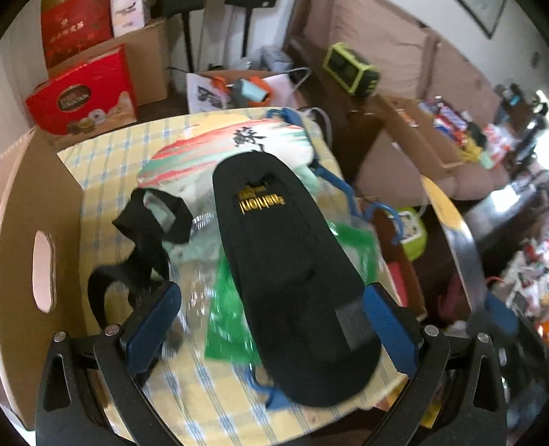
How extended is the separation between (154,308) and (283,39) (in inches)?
43.64

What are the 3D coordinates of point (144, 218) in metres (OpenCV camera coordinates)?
(-0.106, -0.004, 0.155)

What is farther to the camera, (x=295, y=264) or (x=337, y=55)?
(x=337, y=55)

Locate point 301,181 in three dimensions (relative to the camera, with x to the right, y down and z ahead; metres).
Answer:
(0.025, -0.039, 0.202)

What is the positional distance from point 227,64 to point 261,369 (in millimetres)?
1115

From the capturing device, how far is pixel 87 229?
174mm

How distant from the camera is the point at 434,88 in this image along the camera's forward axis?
782mm

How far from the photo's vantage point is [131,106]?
0.447m

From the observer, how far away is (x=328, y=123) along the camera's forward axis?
0.491m

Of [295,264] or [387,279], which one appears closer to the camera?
[295,264]

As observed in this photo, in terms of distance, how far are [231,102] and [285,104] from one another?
17.7 centimetres

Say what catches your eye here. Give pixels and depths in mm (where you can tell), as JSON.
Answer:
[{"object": "table", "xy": [210, 410]}, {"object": "black insole", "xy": [295, 276], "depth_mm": 143}]

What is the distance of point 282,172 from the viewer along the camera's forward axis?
0.603ft

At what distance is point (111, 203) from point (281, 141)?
20.4 cm

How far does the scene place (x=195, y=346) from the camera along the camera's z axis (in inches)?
5.90

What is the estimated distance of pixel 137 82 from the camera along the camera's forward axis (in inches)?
17.78

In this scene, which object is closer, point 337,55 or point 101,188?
point 101,188

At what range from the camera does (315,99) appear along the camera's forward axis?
553mm
